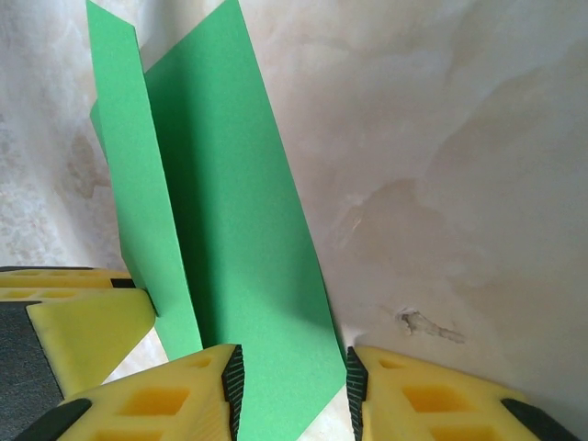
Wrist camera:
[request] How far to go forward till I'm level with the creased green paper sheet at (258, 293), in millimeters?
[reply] 21 millimeters
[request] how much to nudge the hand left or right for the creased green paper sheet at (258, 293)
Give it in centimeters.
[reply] 1.1 centimeters to the left
